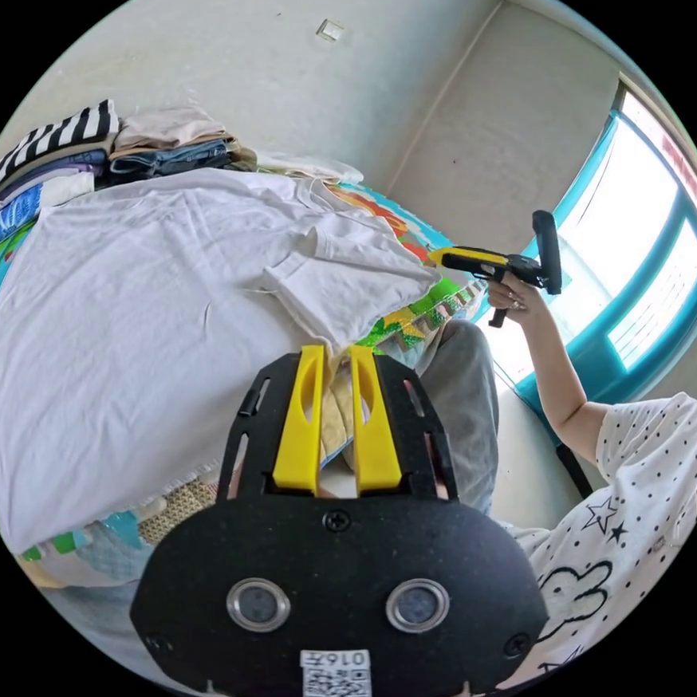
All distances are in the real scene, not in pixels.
As the crow flies, the spot at pixel (x=512, y=356) to the spot at pixel (x=222, y=247) is 2656 mm.
For the spot at pixel (x=494, y=298) versus the spot at pixel (x=210, y=275), closer to the camera is the spot at pixel (x=210, y=275).
Seen from the camera, the spot at pixel (x=409, y=306) lies at a depth of 371 mm.
In camera coordinates, the spot at pixel (x=286, y=408) has a depth of 83 mm.
The actual distance between the spot at pixel (x=286, y=408) and the spot at pixel (x=494, y=298) is close to 364 mm.
The depth of the spot at pixel (x=222, y=247) is 280 mm.
